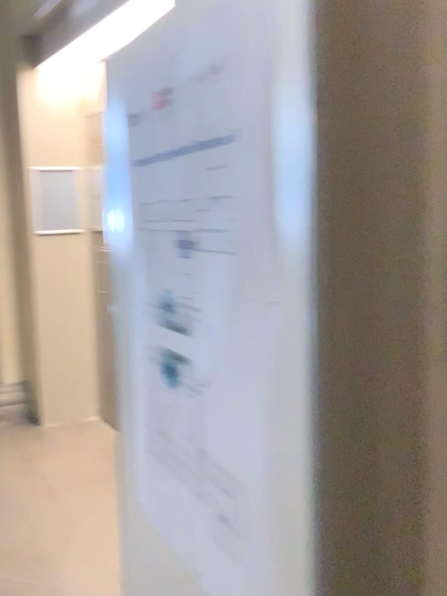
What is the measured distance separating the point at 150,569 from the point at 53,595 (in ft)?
2.86

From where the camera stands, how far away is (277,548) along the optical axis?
129 cm

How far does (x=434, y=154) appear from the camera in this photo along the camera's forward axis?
130cm

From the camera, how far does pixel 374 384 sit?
1484 mm

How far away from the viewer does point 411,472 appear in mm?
1430

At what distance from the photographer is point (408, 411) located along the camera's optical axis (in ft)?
4.67

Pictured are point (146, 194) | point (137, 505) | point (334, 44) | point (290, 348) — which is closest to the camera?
point (290, 348)

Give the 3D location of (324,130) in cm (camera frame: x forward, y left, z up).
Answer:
(140, -20, 33)

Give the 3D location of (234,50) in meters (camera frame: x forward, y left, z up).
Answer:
(1.31, -0.02, 0.45)

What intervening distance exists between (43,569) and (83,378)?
2.11m

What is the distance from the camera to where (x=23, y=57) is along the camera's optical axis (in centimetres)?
457

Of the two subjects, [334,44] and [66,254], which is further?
[66,254]

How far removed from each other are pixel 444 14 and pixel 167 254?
31.9 inches

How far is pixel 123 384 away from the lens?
2243 millimetres

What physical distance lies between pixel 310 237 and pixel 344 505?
0.71 m

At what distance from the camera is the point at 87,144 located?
4809 mm

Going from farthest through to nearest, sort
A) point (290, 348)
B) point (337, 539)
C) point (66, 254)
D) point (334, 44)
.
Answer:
point (66, 254) > point (337, 539) > point (334, 44) > point (290, 348)

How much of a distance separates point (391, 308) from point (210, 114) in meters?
0.53

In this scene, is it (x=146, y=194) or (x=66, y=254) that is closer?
(x=146, y=194)

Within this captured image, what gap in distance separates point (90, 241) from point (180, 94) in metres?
3.44

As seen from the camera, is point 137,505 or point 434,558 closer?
point 434,558

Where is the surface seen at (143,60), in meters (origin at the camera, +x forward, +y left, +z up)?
(1.79, 0.20, 0.60)

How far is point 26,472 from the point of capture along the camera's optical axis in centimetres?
406
